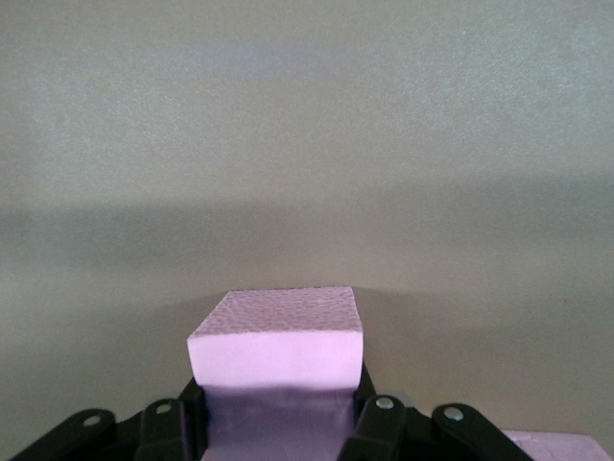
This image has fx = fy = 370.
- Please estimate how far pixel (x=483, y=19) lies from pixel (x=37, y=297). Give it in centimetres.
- Approximately 24.5 centimetres
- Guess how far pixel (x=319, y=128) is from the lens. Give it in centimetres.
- Approximately 16.5 centimetres
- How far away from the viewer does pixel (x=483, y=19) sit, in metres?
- Approximately 0.154 metres
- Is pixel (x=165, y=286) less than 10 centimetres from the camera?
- No
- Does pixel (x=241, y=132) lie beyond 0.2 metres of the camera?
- No
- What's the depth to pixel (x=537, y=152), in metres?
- Approximately 0.163 metres
